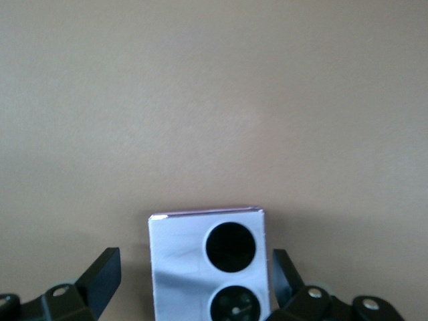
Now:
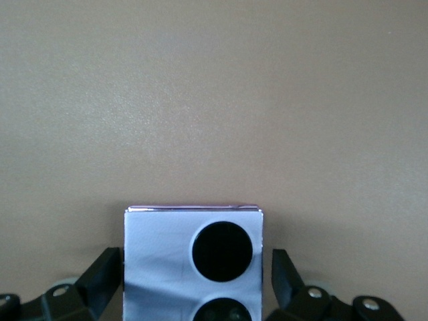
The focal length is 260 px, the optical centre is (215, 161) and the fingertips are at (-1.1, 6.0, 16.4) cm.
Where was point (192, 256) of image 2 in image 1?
[206, 252]
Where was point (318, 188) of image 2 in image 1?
[314, 186]
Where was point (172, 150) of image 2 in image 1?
[183, 164]
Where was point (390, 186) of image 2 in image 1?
[381, 179]
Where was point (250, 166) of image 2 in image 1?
[251, 172]
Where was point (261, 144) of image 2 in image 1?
[259, 151]
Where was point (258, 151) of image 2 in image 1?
[257, 158]
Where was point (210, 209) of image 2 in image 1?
[218, 212]
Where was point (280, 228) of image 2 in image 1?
[282, 224]
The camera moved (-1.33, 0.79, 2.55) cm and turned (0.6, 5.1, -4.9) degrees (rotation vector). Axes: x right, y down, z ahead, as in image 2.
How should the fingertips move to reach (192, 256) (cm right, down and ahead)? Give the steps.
In image 1: (206, 252)
Lens distortion: small
Corrected for the turn = (206, 252) rotated by (-0.6, -5.1, 4.9) degrees = (175, 254)
Shift in x = 175 − 192 = -17 px
Pixels from centre = 175 − 215 = -40 px
Depth = (focal length × move right − pixels from centre × move ahead) ÷ shift = (260 × (-1.33) − (-40) × 2.55) ÷ (-17) = (-345.8 − (-102)) ÷ (-17) = -243.8 ÷ (-17) = 14.3 cm
Right of the camera = (x − centre x) × depth ÷ focal length = (192 − 215) × 14.3 ÷ 260 = -1.3 cm
Down from the camera = (y − centre y) × depth ÷ focal length = (256 − 161) × 14.3 ÷ 260 = 5.2 cm
Offset = (right, down, depth) − fingertips = (-1.3, 5.2, 14.3) − (-1.1, 6.0, 16.4) = (-0.2, -0.8, -2.1) cm
If I closed now, would that point be between the fingertips? yes
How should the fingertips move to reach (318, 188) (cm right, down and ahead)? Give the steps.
In image 1: (314, 186)
Lens distortion: small
Corrected for the turn = (314, 186) rotated by (-0.6, -5.1, 4.9) degrees = (286, 195)
Shift in x = 286 − 318 = -32 px
Pixels from centre = 286 − 215 = 71 px
Depth = (focal length × move right − pixels from centre × move ahead) ÷ shift = (260 × (-1.33) − 71 × 2.55) ÷ (-32) = (-345.8 − 181.05) ÷ (-32) = -526.85 ÷ (-32) = 16.5 cm
Right of the camera = (x − centre x) × depth ÷ focal length = (318 − 215) × 16.5 ÷ 260 = 6.5 cm
Down from the camera = (y − centre y) × depth ÷ focal length = (188 − 161) × 16.5 ÷ 260 = 1.7 cm
Offset = (right, down, depth) − fingertips = (6.5, 1.7, 16.5) − (-1.1, 6.0, 16.4) = (7.6, -4.3, 0.1) cm
If I closed now, would that point be between the fingertips? no
